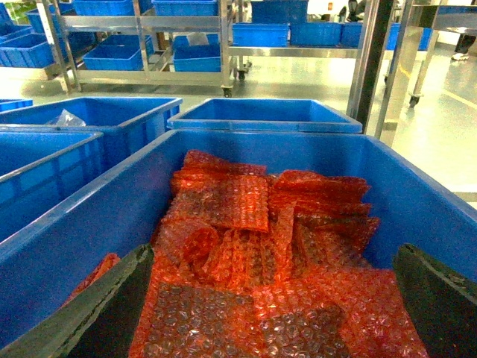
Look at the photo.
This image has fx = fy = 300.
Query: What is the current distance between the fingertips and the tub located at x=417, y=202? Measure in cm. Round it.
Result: ~28 centimeters
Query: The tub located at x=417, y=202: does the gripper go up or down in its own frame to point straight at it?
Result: down
